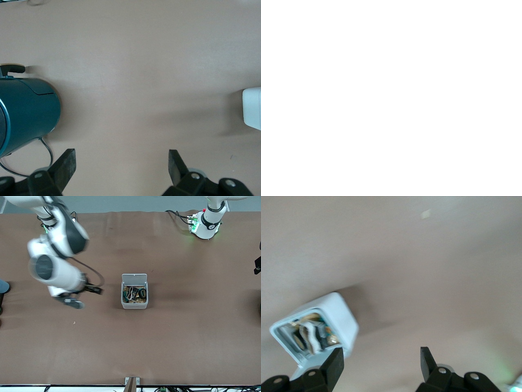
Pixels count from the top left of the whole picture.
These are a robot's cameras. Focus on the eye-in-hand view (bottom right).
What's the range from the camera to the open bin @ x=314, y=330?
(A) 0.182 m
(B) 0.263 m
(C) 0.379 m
(C)
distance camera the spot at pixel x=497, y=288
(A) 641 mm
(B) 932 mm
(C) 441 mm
(C)
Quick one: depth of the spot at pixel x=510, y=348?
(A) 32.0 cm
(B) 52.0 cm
(B)
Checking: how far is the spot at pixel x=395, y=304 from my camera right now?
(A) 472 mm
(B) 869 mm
(A)
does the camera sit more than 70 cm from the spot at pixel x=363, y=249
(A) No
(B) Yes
(A)
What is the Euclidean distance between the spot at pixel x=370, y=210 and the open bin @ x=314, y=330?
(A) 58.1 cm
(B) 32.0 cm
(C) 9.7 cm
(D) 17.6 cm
(B)
